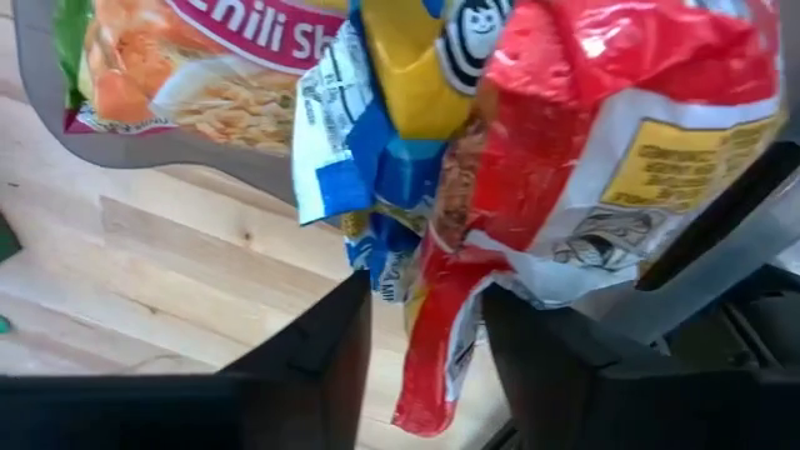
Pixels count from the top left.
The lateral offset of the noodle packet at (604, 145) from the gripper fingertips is 18 millimeters to the right.
